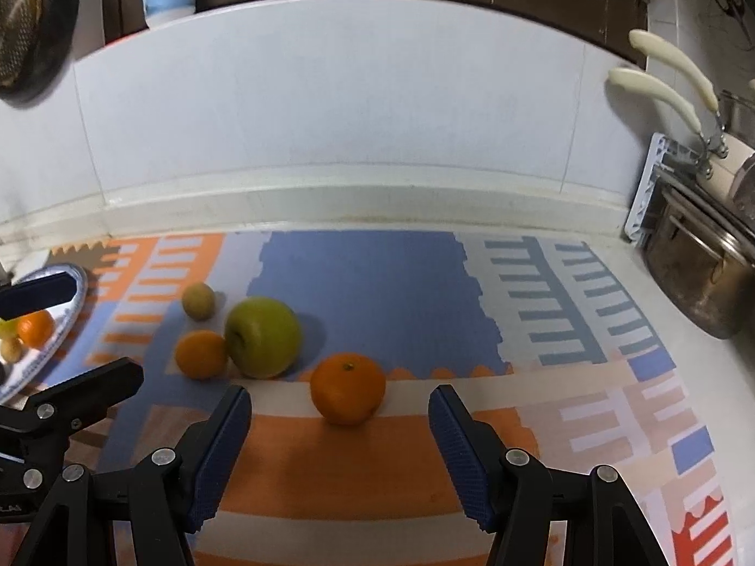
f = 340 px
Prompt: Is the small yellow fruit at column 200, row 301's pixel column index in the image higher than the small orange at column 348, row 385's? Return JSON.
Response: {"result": "no"}

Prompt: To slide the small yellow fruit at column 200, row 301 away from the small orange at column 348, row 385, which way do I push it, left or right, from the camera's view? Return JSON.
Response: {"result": "left"}

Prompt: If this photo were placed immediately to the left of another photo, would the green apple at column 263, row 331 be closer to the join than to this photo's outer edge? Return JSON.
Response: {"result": "no"}

